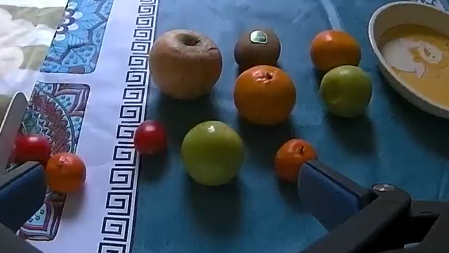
Between the kiwi and the brown apple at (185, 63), which has the larger pixel column number, counting from the image's left edge: the kiwi or the brown apple?
(A) the brown apple
(B) the kiwi
Answer: (B)
If the picture were reflected across its vertical centre line, is the brown apple then to the right or left of the kiwi?
(A) left
(B) right
Answer: (B)
